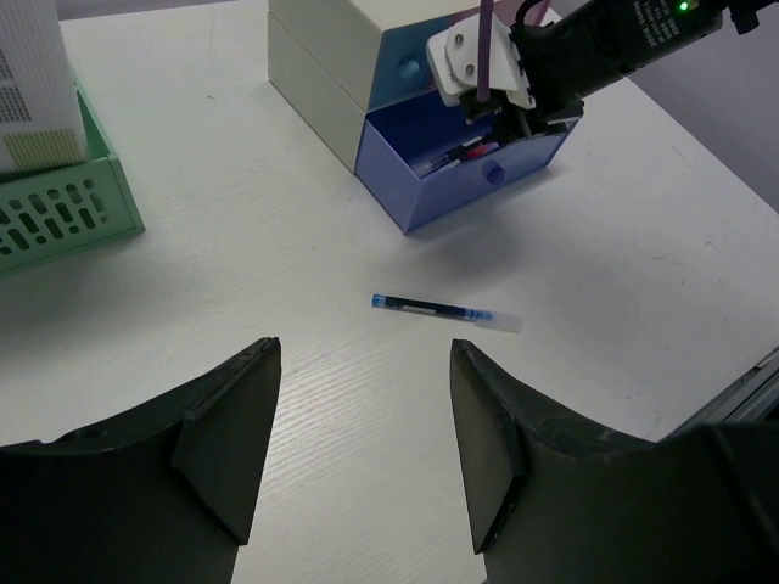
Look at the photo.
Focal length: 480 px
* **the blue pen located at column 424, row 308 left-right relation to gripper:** right
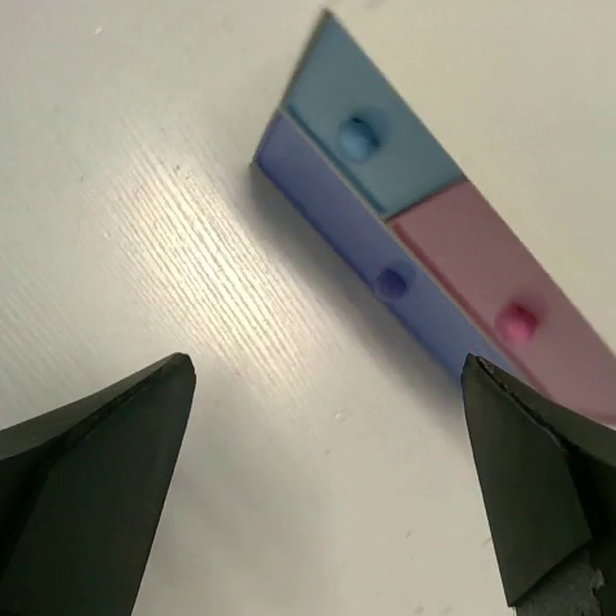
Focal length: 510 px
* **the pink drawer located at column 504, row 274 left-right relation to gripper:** right
